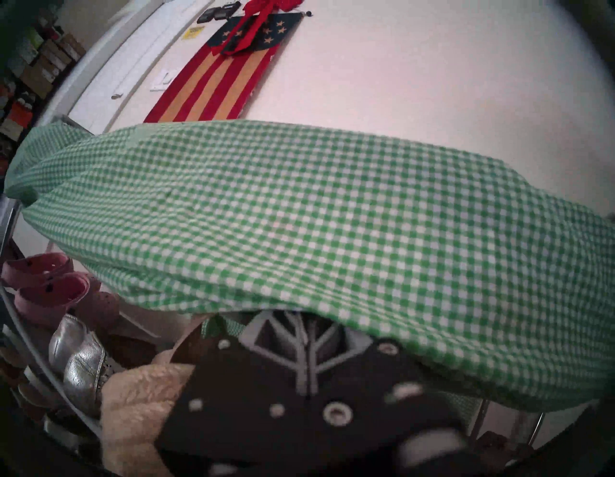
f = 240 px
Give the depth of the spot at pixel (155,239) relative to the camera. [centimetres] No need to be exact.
Around 11 centimeters.
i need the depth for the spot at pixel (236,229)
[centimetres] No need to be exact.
Around 12 centimeters.
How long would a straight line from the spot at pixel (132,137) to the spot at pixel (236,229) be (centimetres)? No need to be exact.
Around 14 centimeters.
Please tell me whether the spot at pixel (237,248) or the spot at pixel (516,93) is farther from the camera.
The spot at pixel (516,93).
